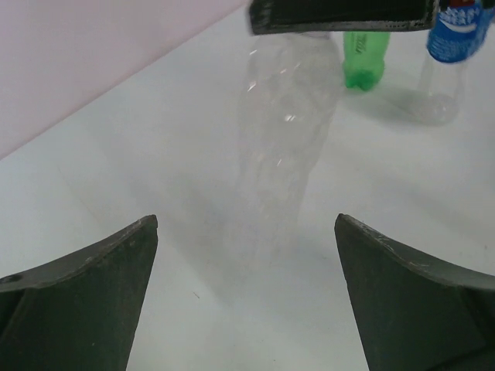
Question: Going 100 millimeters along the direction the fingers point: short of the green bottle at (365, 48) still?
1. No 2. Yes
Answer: 2. Yes

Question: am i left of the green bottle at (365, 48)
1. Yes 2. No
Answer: 1. Yes

